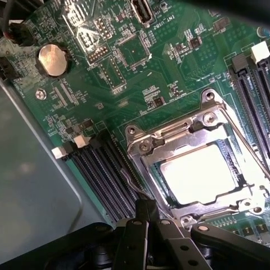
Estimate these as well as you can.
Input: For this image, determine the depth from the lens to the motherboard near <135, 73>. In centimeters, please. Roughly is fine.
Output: 14 centimeters
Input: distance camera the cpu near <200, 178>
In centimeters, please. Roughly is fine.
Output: 16 centimeters
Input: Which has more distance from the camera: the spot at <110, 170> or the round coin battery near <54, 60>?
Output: the spot at <110, 170>
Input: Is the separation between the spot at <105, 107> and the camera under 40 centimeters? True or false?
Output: true
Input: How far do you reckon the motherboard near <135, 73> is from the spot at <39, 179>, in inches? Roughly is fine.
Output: 4 inches
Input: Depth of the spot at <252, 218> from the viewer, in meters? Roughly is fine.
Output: 0.17 meters
